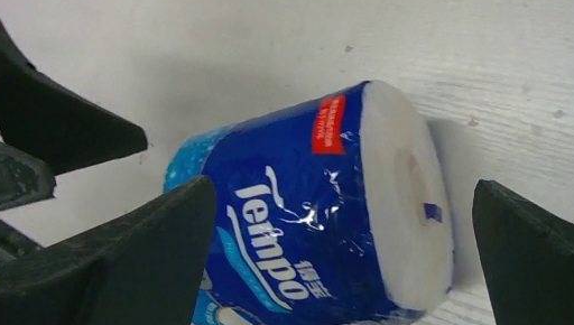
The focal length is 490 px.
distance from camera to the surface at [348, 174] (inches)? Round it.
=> Roughly 7 in
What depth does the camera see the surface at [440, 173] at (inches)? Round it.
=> Roughly 10 in
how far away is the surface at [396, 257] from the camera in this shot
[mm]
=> Roughly 184 mm
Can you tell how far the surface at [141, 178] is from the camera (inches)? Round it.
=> Roughly 16 in
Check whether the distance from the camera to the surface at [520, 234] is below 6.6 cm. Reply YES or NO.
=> NO
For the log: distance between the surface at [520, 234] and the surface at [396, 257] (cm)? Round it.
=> Roughly 8 cm
